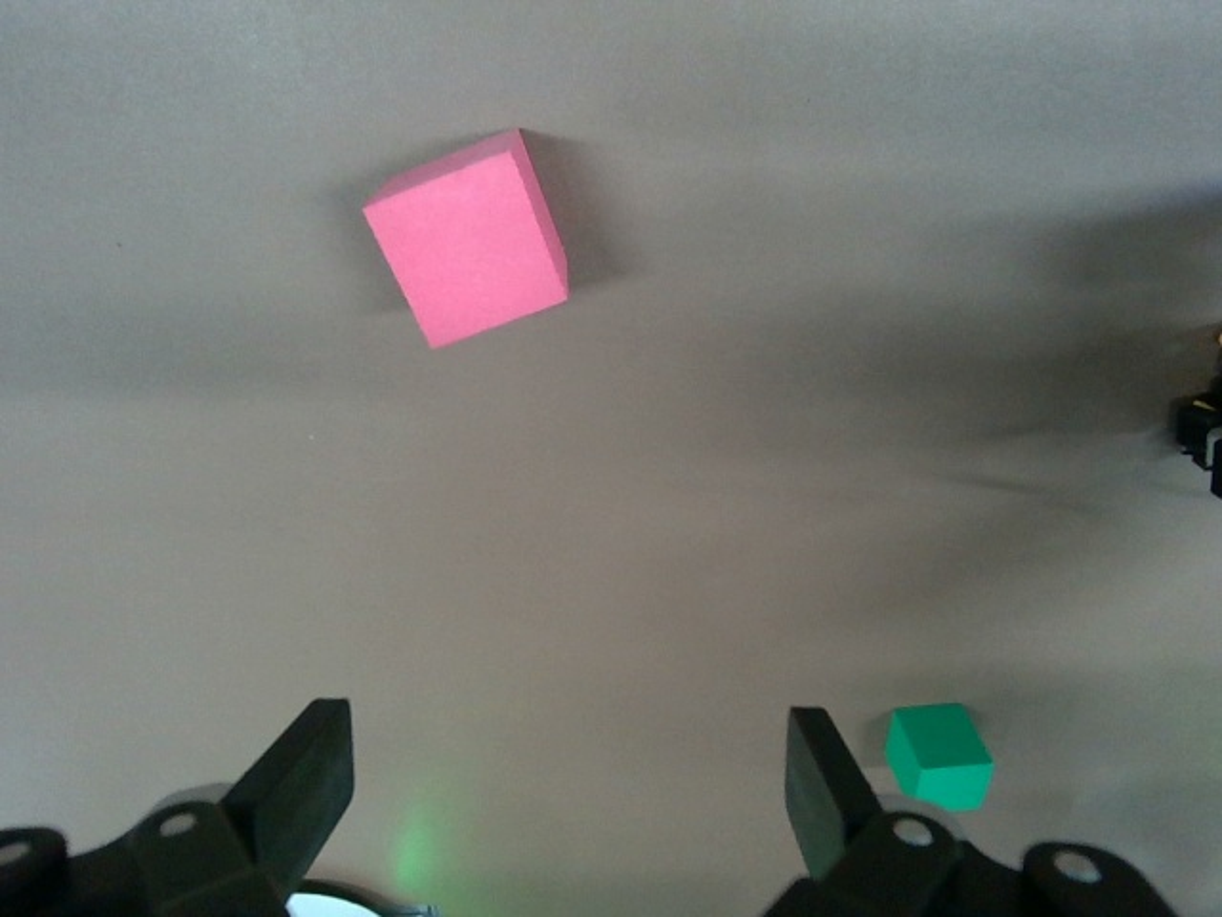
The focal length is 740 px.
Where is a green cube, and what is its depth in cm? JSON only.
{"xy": [940, 755], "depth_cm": 48.7}
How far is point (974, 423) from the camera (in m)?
0.400
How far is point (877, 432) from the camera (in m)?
0.400
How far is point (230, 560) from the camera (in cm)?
41.9
